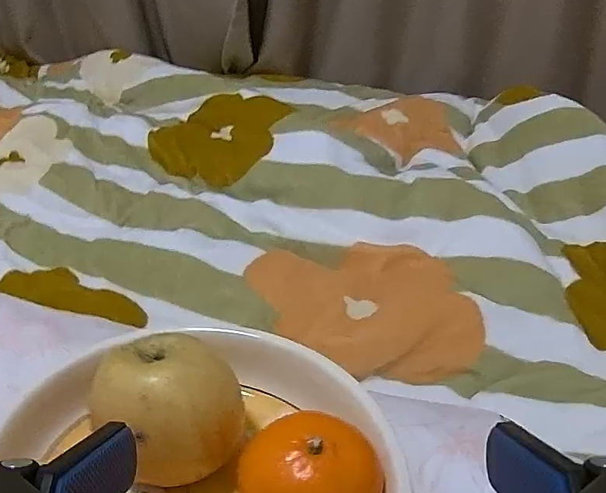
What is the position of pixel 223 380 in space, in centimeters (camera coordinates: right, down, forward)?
(-3.5, 5.8, 24.6)

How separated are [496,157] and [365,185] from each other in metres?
0.311

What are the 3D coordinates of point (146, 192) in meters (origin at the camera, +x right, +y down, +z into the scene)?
(-0.240, -0.085, 0.859)

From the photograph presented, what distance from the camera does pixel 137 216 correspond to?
0.805m

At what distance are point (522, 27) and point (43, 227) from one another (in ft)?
3.304

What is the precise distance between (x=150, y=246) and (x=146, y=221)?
0.076m

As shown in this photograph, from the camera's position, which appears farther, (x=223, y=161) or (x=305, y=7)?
(x=305, y=7)

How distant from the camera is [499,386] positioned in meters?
0.540

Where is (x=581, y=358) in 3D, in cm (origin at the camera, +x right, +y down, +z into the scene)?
(30.1, 11.6, 56.1)

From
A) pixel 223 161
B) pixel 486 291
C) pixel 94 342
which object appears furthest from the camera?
pixel 223 161

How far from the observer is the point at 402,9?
1.184 metres

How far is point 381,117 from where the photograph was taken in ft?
3.388

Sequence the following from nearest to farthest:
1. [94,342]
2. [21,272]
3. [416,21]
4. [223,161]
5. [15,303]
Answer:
1. [94,342]
2. [15,303]
3. [21,272]
4. [223,161]
5. [416,21]

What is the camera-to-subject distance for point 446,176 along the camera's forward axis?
2.625ft

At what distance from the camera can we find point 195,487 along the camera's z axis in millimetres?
253

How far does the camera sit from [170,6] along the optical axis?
1.201 m

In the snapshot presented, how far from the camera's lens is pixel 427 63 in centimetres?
122.3

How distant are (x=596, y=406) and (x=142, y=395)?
44.8cm

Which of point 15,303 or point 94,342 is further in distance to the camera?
point 15,303

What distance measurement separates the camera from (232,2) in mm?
1108

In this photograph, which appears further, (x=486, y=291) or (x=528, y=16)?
(x=528, y=16)

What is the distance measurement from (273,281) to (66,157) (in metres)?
0.488

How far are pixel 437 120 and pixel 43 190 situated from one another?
71.2 cm
